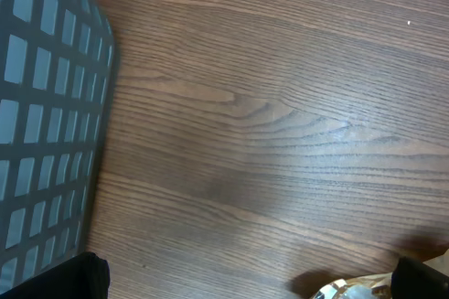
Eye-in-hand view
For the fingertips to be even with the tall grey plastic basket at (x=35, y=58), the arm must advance 13 centimetres.
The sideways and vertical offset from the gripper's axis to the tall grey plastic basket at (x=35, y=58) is 14 centimetres to the left and 5 centimetres up.
